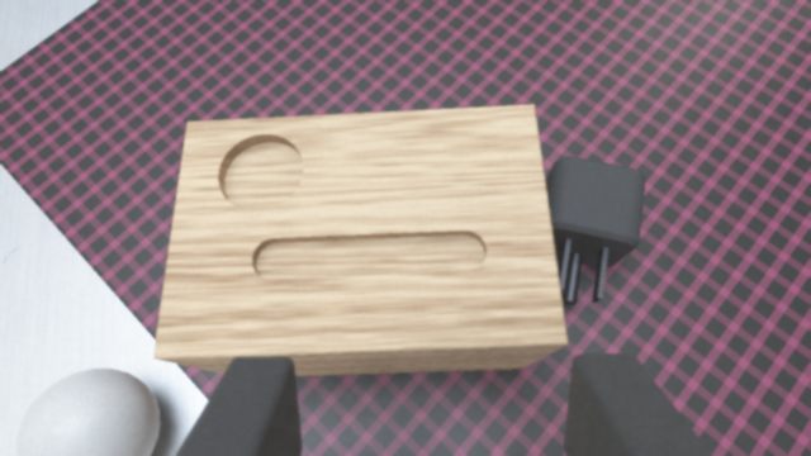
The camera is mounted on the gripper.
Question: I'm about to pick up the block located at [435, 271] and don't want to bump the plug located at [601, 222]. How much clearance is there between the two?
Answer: 0.8 centimeters

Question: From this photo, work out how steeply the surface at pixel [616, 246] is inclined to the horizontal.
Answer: 89°

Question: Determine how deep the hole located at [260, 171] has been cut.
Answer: 0.5 centimeters

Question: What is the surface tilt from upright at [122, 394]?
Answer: 28°

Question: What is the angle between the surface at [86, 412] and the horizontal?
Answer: 30°

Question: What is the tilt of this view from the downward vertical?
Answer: 21°

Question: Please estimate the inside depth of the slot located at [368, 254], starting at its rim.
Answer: 0.4 centimeters

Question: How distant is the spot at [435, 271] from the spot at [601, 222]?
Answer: 6.7 centimeters

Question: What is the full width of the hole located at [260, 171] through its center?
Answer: 2.5 centimeters

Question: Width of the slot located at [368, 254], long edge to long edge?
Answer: 1.1 centimeters

